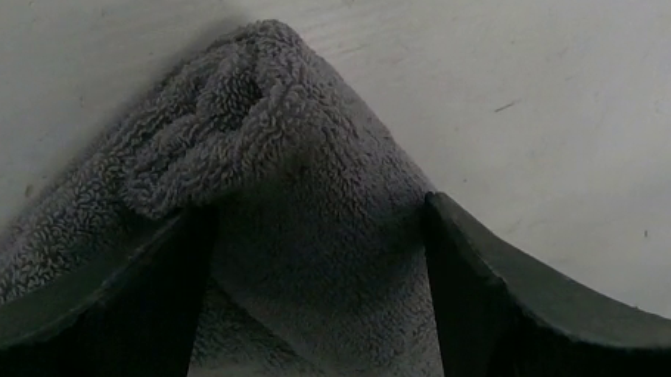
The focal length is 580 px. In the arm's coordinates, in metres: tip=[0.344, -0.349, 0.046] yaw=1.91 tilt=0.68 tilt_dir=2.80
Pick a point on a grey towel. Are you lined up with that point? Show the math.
Grey towel: at (316, 351)
Going straight down, the gripper lands at: (318, 199)
Error right in the image ≈ -0.004 m
Error up in the image ≈ -0.044 m
Image right, in the arm's axes = (cos(yaw), sin(yaw)) = (cos(1.91), sin(1.91)) = (-0.333, 0.943)
Image up, in the arm's axes = (-sin(yaw), cos(yaw)) = (-0.943, -0.333)
Move = error right · image right + error up · image up = -0.004 · (-0.333, 0.943) + (-0.044) · (-0.943, -0.333) = (0.043, 0.011) m
New position = tip + move = (0.344, -0.349) + (0.043, 0.011) = (0.387, -0.338) m
Length of the move = √(0.043² + 0.011²) = 0.044 m
Lined up (within 0.02 m)? 0.044 ≥ 0.02, so no
